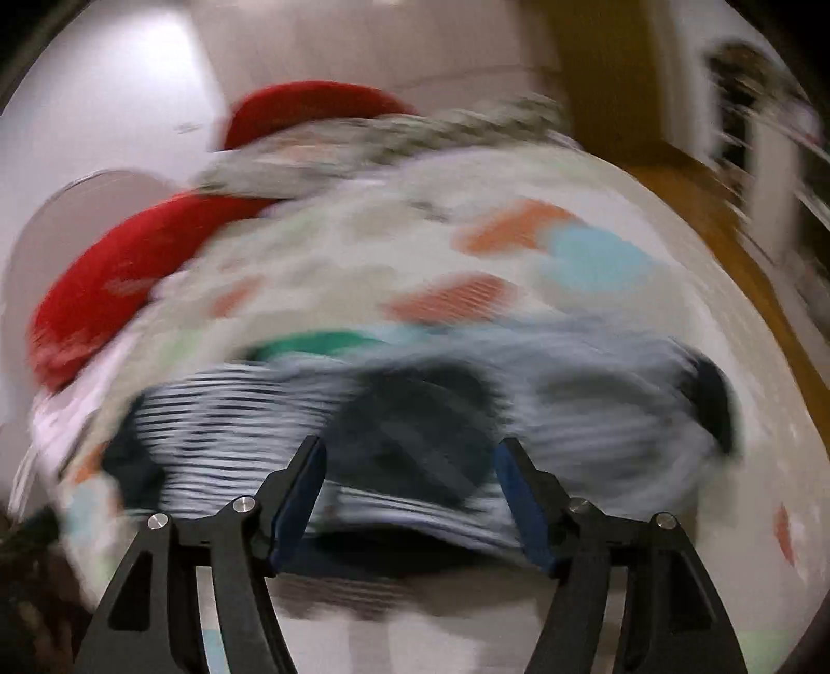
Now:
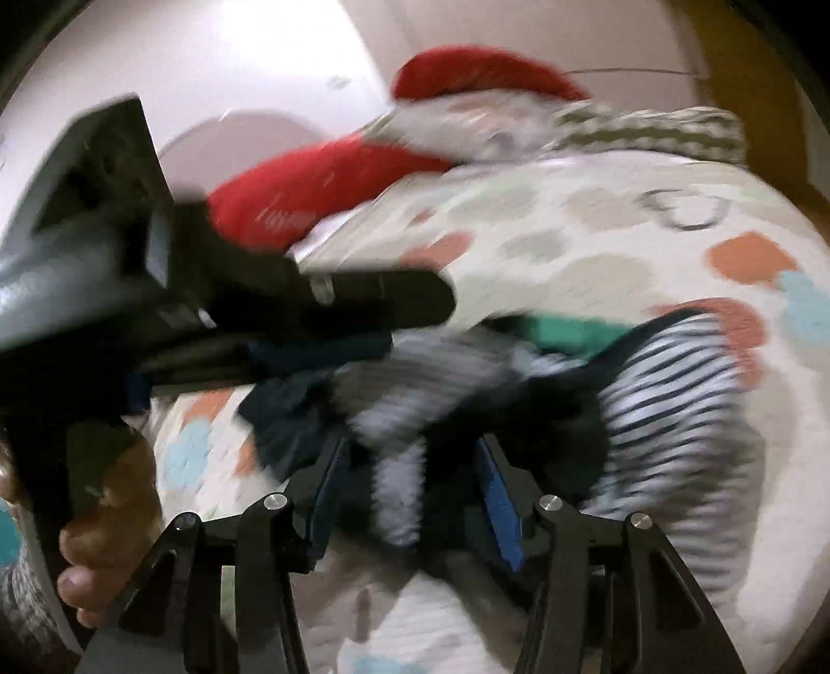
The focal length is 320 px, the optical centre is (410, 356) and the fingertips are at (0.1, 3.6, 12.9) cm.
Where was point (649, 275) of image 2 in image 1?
[394, 275]
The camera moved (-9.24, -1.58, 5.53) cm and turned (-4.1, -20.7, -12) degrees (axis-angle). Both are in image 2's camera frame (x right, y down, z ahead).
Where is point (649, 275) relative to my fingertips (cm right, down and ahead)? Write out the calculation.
Match in image 1: (394, 275)
Lens distortion: too large to triangulate
Depth ≈ 19.6 cm
Right of the camera ≈ 19.1 cm
Down from the camera ≈ -6.6 cm
From the fingertips = (right, down, depth) - fingertips = (19.1, -6.6, 19.6) - (0.1, 3.6, 12.9) = (19.0, -10.2, 6.7) cm
Between the fingers? no
